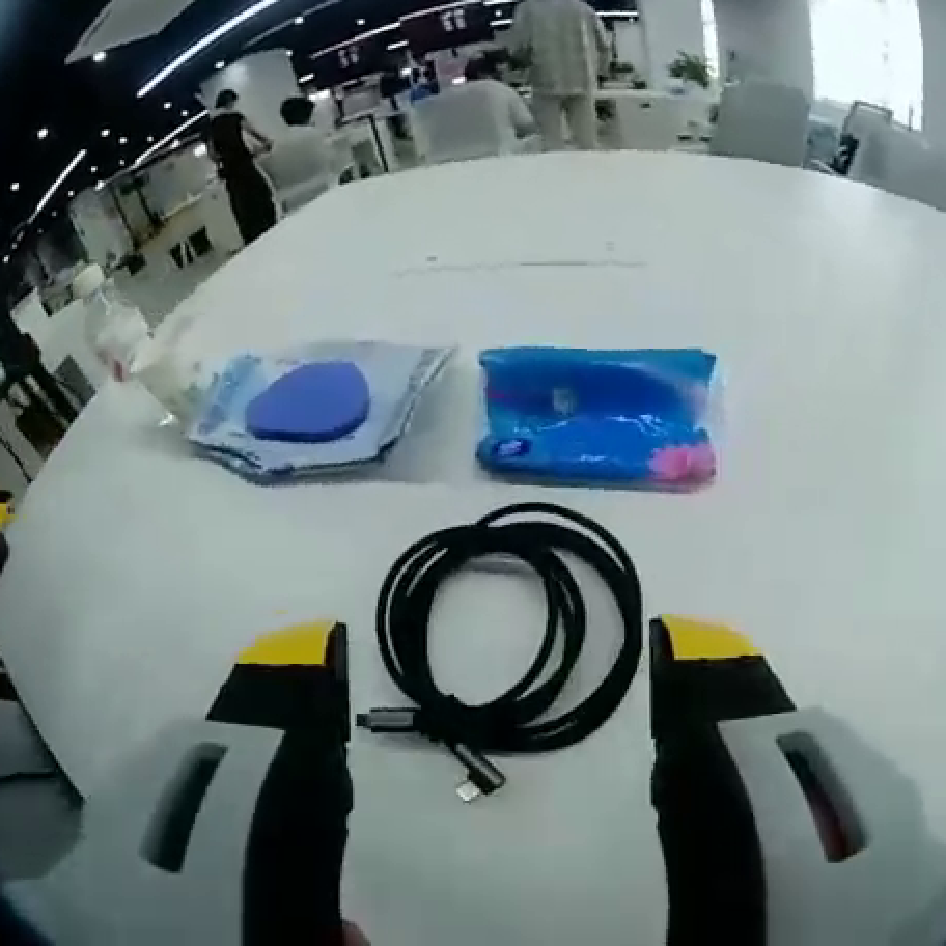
To drag a cursor across this photo from the blue pouch to the blue packet at pixel (598, 411), which way would you move the mouse, left or right?
A: left
B: right
B

To move the blue pouch onto the spot of the blue packet at pixel (598, 411) by the shortest path, which way does it go in the image, right or left?
A: right
B: left
A

